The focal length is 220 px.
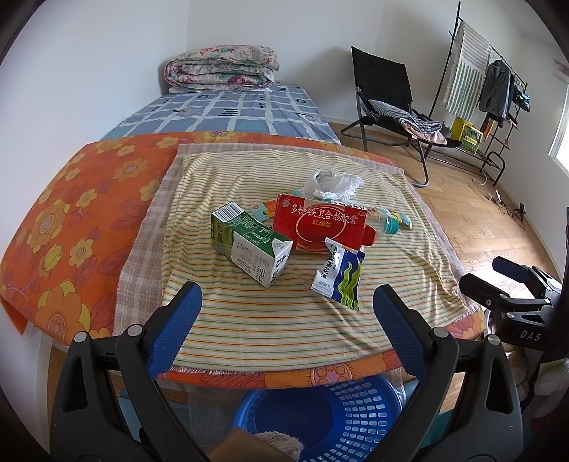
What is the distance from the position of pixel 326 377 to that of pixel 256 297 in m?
0.14

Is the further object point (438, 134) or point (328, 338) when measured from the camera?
point (438, 134)

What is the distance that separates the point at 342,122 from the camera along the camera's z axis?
1.82 m

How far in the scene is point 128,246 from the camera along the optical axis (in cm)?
29.7

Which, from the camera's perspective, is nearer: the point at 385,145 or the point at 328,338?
the point at 328,338

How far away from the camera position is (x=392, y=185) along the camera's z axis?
0.54 meters

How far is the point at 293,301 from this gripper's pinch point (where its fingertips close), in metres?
0.16

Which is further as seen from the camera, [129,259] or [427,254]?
[427,254]

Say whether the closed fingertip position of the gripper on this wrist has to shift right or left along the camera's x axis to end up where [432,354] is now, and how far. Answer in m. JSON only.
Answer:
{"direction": "right", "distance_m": 0.055}

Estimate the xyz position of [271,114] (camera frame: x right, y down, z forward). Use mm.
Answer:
(-62, -479, 873)

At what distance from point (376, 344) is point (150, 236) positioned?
379mm

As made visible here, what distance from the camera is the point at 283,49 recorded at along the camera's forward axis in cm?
136.8

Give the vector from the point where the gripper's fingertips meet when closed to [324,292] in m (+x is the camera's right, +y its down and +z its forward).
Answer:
(0.045, 0.045, 0.112)

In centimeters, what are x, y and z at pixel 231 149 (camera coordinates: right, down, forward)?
(-13.6, -18.8, 51.9)

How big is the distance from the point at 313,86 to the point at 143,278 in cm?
189.4

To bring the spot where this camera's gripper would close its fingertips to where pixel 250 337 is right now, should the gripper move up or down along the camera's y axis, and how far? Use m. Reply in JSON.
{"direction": "down", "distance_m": 0.102}

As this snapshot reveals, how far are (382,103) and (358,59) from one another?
1.979ft

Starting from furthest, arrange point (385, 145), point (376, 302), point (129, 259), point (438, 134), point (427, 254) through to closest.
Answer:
point (385, 145), point (438, 134), point (427, 254), point (129, 259), point (376, 302)

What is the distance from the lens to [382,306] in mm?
100

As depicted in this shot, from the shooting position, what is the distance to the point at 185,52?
3.149ft

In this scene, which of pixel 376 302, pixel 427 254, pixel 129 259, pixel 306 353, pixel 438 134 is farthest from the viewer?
pixel 438 134

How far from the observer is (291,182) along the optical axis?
459mm

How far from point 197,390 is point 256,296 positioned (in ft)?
1.02

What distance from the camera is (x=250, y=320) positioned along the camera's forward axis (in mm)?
252

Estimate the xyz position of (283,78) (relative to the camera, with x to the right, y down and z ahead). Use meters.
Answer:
(-0.017, -1.220, 1.547)

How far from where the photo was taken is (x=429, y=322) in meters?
0.28

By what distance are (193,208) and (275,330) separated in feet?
0.81
